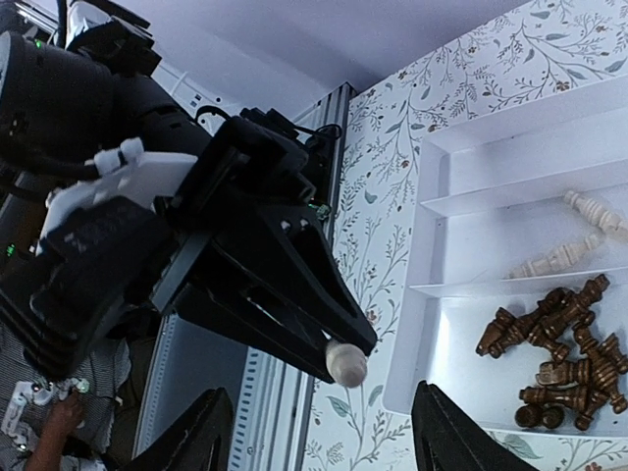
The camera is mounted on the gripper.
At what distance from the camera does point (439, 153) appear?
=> It's about 13.1 inches away.
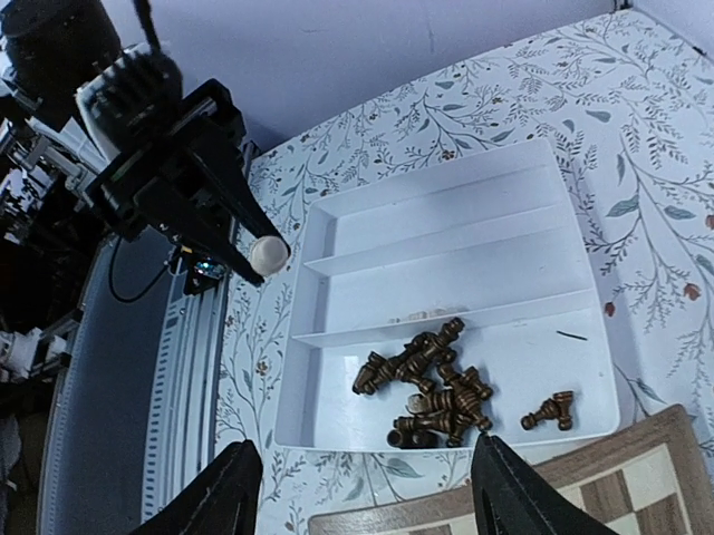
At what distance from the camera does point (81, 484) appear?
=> It's about 17.3 inches away.
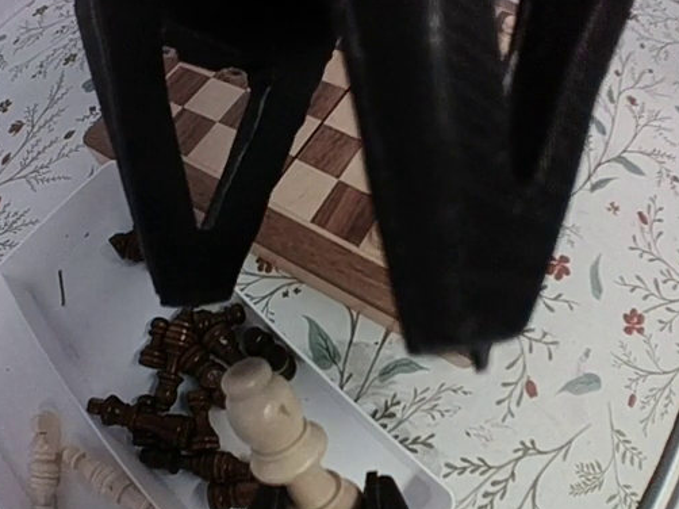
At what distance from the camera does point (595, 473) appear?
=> It's about 8.4 inches away.
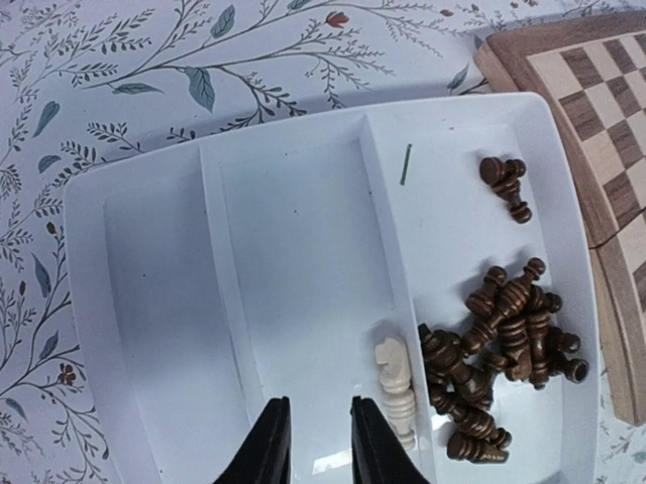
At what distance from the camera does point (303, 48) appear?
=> It's about 7.6 inches away.
